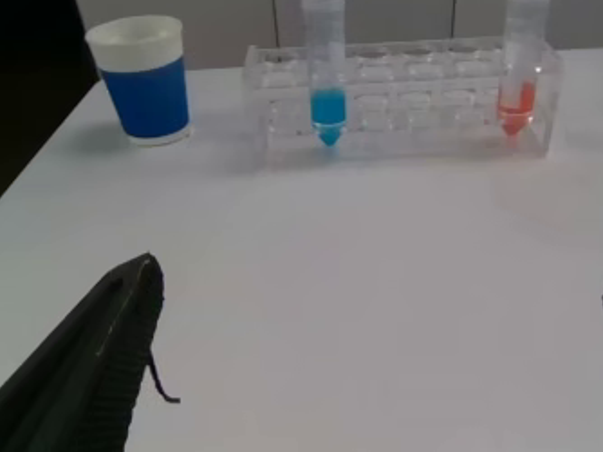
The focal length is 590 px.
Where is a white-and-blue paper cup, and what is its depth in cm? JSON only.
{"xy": [136, 44], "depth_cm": 45.0}
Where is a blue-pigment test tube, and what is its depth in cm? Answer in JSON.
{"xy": [322, 0], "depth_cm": 41.3}
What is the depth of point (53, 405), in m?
0.079
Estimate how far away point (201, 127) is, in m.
0.539
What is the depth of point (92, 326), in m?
0.094
